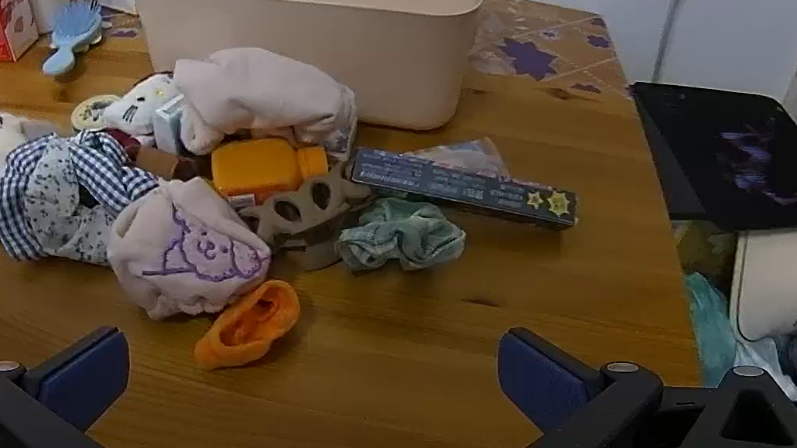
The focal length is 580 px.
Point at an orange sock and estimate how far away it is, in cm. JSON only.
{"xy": [252, 326], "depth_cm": 35.7}
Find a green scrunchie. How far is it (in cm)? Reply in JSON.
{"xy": [400, 243], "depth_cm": 34.8}
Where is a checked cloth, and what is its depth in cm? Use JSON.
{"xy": [55, 198], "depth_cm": 39.8}
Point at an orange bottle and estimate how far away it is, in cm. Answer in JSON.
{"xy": [263, 162], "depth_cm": 42.4}
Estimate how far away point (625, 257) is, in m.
0.407
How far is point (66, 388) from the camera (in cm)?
9.8
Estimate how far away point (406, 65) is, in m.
0.440
